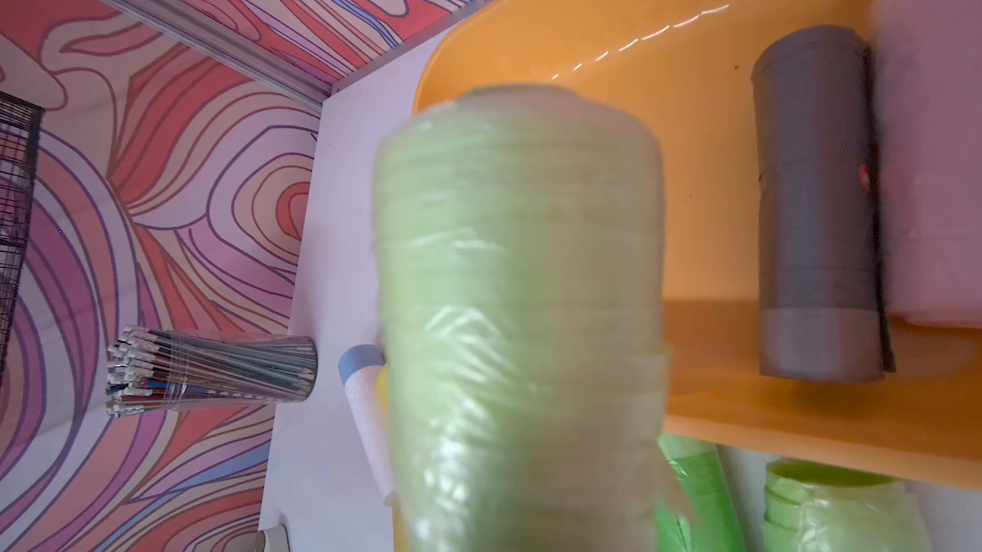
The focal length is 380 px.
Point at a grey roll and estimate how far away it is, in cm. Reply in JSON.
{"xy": [811, 93], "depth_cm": 17.0}
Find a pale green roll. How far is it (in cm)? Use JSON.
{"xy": [465, 219], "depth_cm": 5.8}
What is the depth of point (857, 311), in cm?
15.4
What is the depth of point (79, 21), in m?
0.454
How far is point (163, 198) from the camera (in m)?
0.516
